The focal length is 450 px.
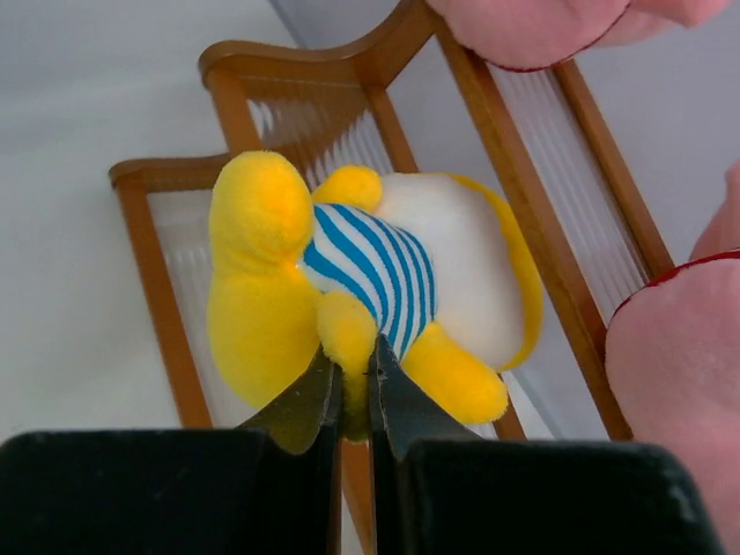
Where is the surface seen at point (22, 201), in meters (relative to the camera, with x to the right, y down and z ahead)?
(-0.262, -0.060, 0.337)

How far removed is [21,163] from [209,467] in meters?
0.418

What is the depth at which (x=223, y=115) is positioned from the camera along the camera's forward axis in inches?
10.94

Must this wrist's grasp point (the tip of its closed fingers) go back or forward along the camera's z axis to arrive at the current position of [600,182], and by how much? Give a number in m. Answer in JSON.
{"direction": "forward", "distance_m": 0.079}

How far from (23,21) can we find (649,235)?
1.654 feet

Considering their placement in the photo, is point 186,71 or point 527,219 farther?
point 186,71

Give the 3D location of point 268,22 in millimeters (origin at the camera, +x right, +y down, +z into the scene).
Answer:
(-122, -312, 542)

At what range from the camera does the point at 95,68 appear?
15.89 inches

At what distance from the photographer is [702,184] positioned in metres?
0.374

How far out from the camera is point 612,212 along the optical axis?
0.733 feet

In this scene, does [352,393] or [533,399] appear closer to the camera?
[352,393]

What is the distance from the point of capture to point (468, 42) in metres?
0.180

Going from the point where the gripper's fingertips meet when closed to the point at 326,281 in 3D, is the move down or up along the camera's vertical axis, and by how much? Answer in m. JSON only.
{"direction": "up", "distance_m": 0.020}

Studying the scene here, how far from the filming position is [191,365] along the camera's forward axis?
345 millimetres

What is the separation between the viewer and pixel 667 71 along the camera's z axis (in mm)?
356

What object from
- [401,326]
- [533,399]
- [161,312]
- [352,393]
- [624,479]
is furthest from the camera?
[533,399]

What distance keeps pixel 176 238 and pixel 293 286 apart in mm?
295

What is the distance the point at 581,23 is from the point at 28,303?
0.371m

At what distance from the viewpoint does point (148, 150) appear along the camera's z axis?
0.405 meters

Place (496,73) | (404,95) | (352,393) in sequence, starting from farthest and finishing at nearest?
1. (404,95)
2. (496,73)
3. (352,393)

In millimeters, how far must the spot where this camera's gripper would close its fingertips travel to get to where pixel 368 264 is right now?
26

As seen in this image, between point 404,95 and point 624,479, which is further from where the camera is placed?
point 404,95

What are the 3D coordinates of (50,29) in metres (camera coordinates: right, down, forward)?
(-0.280, -0.221, 0.393)

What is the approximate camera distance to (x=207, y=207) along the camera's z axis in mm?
415

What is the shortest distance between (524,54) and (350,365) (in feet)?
0.456

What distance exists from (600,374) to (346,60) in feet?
0.869

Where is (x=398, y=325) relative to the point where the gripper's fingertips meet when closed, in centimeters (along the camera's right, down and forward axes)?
(1.3, -0.5, 0.4)
